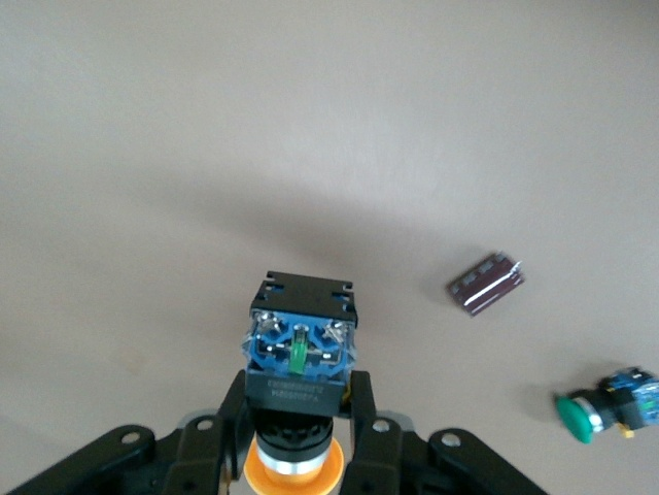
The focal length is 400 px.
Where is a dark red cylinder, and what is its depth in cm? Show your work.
Position in the image: (486, 286)
Edge pixels: (455, 303), (517, 261)
Size in pixels = sqrt((517 - 455)^2 + (303 - 261)^2) = 75 px
Real size: about 5.8 cm
Depth = focal length * real size / size in pixels = 400 * 5.8 / 75 = 30.9 cm
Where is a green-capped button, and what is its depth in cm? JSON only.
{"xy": [608, 404], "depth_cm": 32.8}
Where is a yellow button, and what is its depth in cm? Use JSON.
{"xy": [301, 345], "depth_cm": 13.4}
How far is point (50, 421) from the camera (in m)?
0.37
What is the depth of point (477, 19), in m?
0.31
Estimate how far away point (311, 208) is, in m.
0.33
